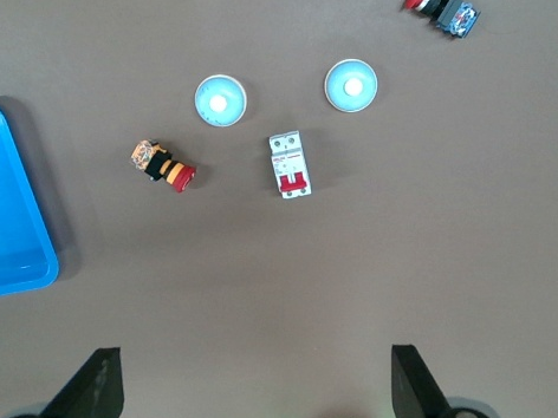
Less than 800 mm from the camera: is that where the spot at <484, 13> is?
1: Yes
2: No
1
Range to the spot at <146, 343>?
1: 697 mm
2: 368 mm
1
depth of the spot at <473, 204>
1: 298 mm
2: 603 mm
2
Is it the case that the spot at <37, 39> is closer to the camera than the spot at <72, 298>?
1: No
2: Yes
2
